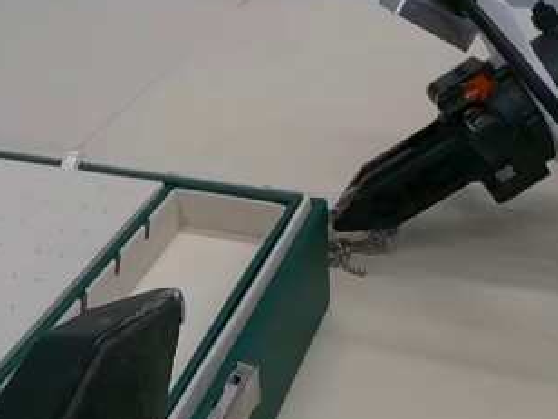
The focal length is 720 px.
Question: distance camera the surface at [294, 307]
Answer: 25.7 centimeters.

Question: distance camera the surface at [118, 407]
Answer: 7.7 centimeters.

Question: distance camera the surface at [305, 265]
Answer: 26.3 centimeters.

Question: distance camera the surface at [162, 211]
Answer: 28.4 centimeters.

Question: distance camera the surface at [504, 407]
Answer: 26.1 centimeters.

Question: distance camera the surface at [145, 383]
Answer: 8.7 centimeters.

